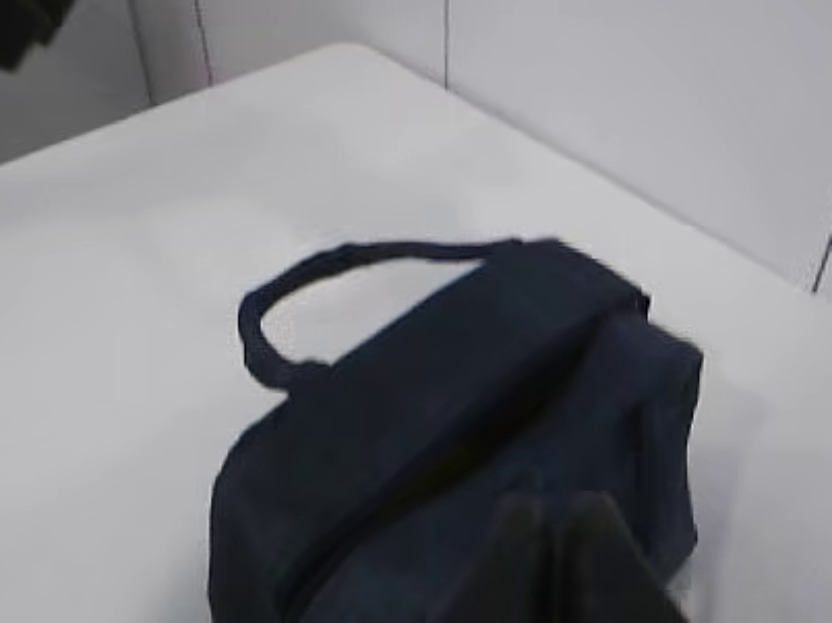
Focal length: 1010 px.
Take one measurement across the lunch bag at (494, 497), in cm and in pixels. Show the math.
True size ≈ 21.2 cm
Endpoints: (212, 497), (690, 497)
Size in the image = 690 − 212 = 478 px
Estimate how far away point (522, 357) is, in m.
0.429
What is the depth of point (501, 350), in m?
0.430
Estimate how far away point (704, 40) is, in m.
0.738
